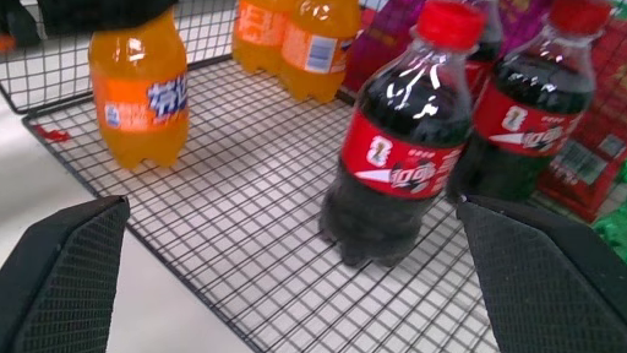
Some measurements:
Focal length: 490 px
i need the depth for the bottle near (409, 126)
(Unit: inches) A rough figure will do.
About 9 in
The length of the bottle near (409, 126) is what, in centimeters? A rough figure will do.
About 15 cm
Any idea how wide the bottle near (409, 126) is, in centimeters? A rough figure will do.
About 6 cm
